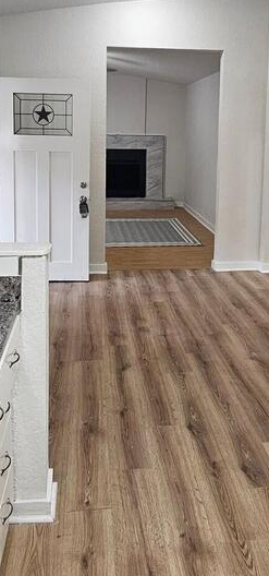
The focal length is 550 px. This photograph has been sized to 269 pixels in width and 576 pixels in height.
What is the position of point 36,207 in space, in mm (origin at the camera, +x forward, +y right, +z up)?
(4707, -845, 707)

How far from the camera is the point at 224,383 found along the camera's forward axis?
3151mm

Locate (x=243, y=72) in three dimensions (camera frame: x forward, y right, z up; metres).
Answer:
(4.91, 1.05, 2.06)

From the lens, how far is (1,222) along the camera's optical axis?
4.73 m

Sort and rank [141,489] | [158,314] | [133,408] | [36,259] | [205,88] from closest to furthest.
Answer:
[36,259] → [141,489] → [133,408] → [158,314] → [205,88]

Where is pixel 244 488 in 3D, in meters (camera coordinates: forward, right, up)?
(2.33, 0.44, -0.77)

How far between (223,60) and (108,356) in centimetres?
307

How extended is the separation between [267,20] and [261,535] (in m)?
4.37

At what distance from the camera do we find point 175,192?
9109 mm

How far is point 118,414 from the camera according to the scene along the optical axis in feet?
9.34

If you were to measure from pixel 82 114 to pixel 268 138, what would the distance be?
6.00 ft

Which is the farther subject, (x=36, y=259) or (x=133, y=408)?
(x=133, y=408)

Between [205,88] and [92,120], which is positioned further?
[205,88]

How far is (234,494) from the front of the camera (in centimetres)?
229

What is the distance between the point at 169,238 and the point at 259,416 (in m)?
4.08

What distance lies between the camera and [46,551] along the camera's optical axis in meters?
2.03

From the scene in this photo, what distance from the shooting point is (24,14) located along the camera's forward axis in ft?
14.8

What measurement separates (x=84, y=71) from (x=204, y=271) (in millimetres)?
2227

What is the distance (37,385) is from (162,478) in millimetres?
765

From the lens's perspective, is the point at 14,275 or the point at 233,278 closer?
the point at 14,275

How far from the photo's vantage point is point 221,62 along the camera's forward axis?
4881 millimetres

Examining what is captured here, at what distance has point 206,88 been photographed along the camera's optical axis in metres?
7.26

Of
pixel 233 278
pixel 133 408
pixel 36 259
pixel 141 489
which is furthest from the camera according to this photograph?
pixel 233 278
